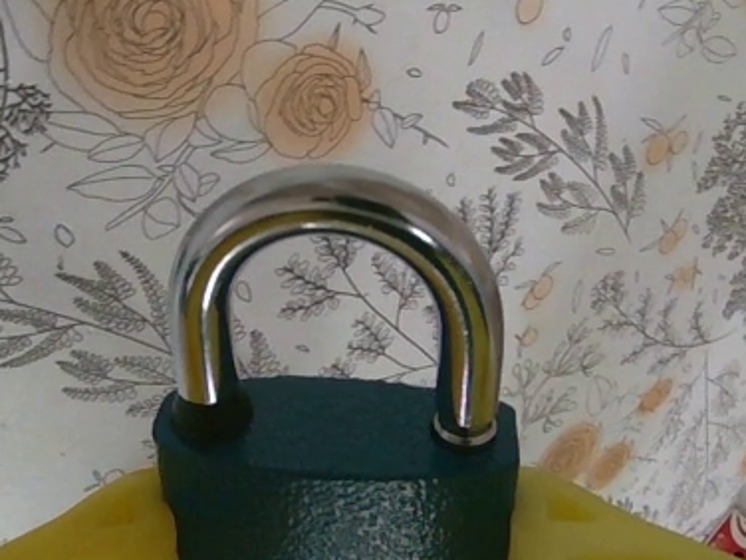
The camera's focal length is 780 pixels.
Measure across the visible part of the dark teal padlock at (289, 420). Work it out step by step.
Actual span ≈ 3.9 cm
Endpoints: (162, 407), (517, 446)
Apparent span = sqrt((517 - 162)^2 + (446 - 407)^2) = 357 px
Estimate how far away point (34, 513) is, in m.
0.185
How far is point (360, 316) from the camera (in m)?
0.216
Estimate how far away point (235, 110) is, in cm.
16.5
